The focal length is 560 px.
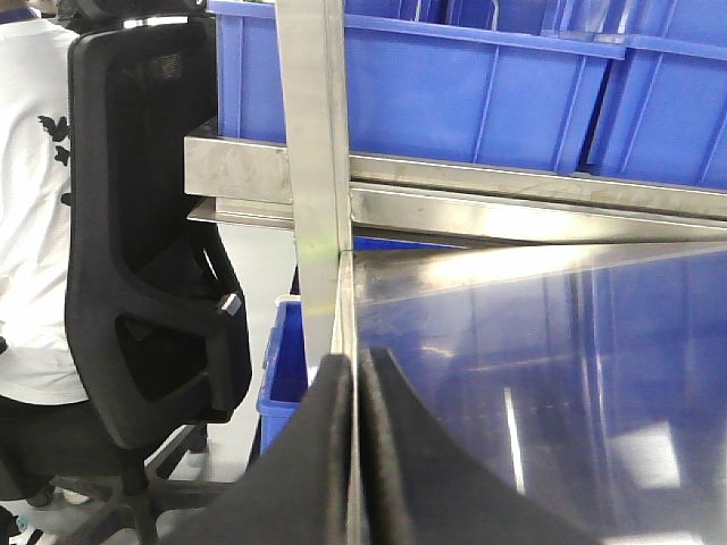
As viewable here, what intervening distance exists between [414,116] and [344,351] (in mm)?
341

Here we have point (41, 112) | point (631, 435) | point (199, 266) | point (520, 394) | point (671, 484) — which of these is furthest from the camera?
point (199, 266)

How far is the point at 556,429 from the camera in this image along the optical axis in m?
0.357

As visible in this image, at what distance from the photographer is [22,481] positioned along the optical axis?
857 millimetres

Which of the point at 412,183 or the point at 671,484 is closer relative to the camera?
the point at 671,484

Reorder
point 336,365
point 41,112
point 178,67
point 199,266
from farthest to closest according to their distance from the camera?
point 199,266 > point 178,67 > point 41,112 > point 336,365

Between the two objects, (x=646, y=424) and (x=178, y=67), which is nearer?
(x=646, y=424)

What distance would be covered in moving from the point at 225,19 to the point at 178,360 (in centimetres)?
54.7

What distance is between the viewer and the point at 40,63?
0.766m

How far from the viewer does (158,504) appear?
1180 millimetres

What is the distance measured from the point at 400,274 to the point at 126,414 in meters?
0.496

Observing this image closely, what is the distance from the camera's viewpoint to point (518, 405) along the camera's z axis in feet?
1.246

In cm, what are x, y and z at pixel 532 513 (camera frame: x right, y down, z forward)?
(2.1, 3.0, 6.5)

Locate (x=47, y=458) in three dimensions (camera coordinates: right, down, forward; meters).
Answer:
(-0.456, 0.318, 0.857)

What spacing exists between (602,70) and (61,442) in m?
0.893

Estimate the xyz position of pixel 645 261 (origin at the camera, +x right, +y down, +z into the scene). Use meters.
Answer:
(0.310, 0.014, 0.592)

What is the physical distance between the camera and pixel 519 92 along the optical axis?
0.655 metres

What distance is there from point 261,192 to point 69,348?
1.222 feet

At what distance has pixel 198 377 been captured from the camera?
0.934 meters

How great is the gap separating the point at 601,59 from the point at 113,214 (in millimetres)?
628

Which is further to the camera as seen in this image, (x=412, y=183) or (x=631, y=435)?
(x=412, y=183)

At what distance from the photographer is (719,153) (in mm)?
681

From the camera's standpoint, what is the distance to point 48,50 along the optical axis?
0.775 metres
